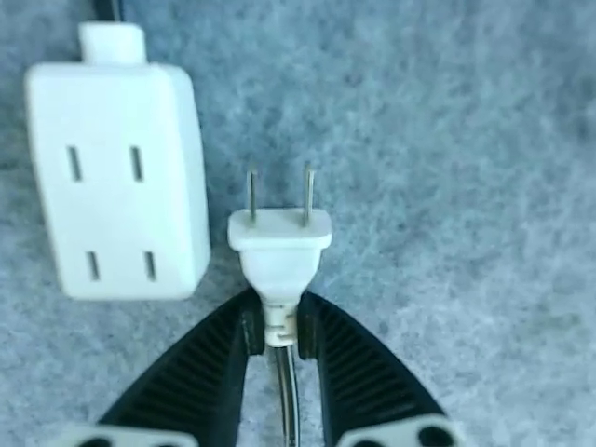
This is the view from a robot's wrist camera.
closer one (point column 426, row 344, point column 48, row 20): point column 48, row 20
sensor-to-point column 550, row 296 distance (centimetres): 12.6
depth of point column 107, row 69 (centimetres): 8.4
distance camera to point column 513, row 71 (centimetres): 9.8
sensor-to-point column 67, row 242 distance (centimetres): 9.5
